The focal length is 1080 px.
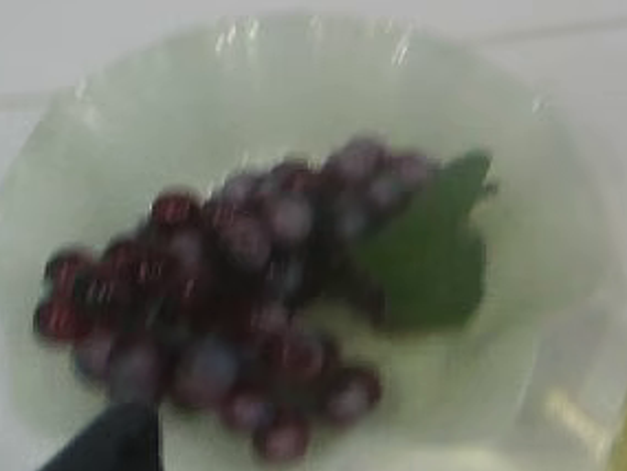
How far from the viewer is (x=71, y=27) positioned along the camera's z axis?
55.7 centimetres

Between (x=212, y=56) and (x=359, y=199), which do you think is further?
(x=212, y=56)

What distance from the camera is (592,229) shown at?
446 millimetres

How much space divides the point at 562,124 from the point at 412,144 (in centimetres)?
8.8

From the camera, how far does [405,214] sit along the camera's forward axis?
393 millimetres

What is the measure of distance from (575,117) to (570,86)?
0.022 metres

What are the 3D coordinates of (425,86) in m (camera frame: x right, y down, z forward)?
(0.048, -0.064, 0.463)

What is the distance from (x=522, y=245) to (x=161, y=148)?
150mm

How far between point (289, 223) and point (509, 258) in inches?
3.57

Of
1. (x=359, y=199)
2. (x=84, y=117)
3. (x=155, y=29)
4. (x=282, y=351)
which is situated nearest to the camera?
(x=282, y=351)

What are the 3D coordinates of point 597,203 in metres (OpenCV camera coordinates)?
(0.123, -0.014, 0.460)

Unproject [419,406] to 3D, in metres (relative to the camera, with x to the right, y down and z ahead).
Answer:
(0.039, 0.062, 0.396)

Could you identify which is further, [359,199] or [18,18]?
[18,18]

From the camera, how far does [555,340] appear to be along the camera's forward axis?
16.50 inches

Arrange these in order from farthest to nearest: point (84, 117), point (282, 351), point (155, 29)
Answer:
point (155, 29)
point (84, 117)
point (282, 351)

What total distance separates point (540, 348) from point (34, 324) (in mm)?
187

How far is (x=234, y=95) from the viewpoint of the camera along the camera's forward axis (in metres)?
0.446

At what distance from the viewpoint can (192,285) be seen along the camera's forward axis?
38.1cm

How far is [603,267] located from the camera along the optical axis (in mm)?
436

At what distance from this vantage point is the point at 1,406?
422 mm

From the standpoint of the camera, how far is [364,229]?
1.302 feet

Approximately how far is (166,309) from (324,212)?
0.067 metres

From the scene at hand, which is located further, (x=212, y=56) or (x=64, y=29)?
(x=64, y=29)
